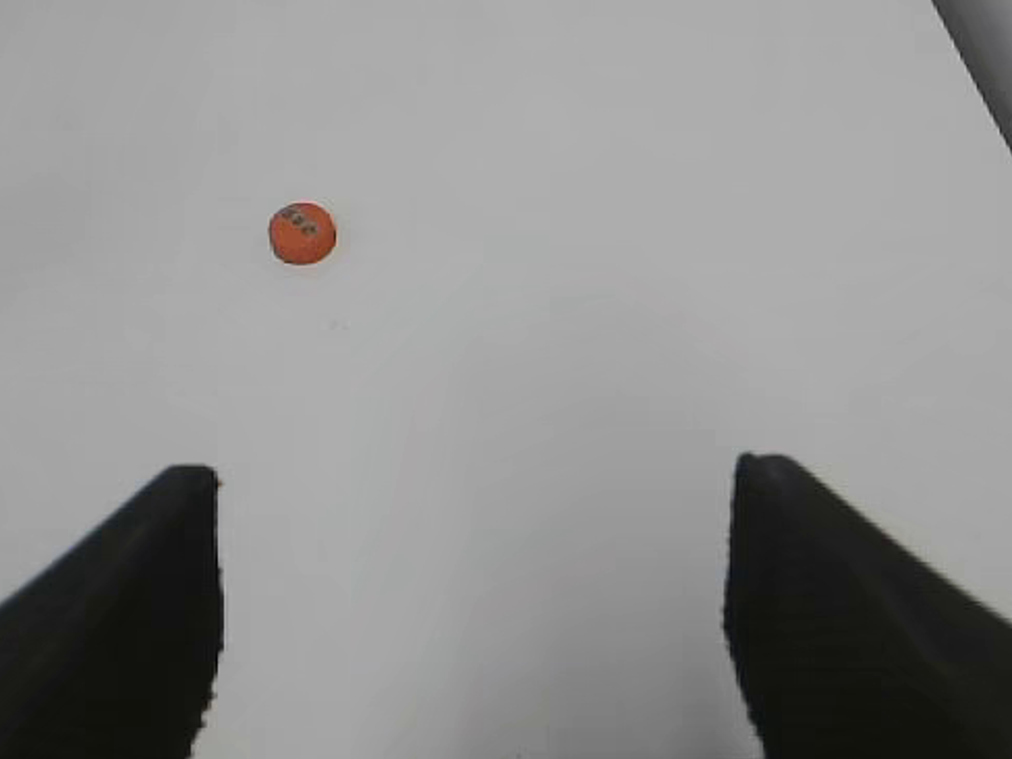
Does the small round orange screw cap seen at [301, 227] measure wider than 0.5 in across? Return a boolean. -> true
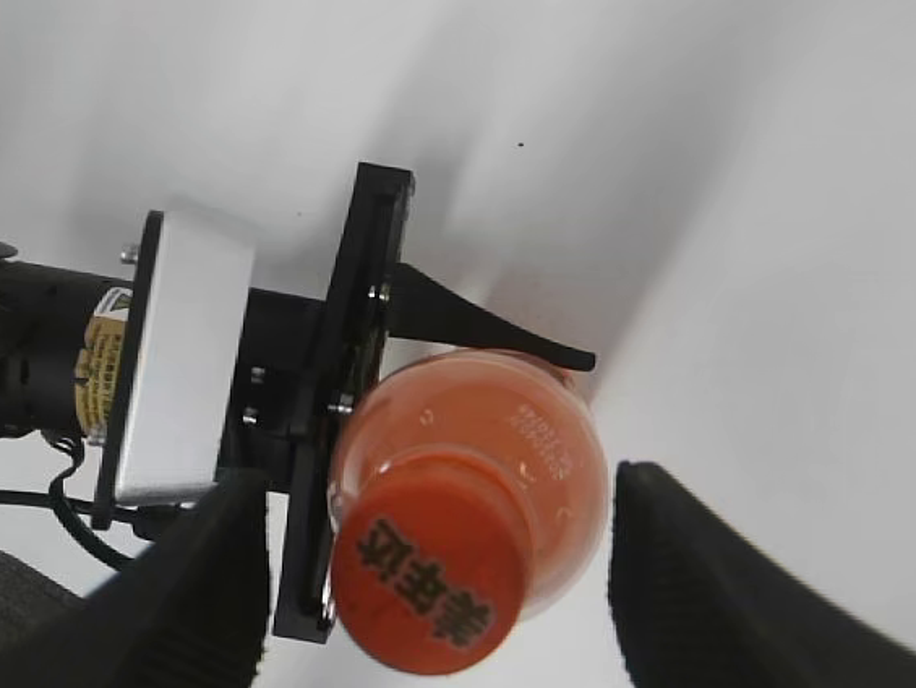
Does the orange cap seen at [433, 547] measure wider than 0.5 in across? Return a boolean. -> true
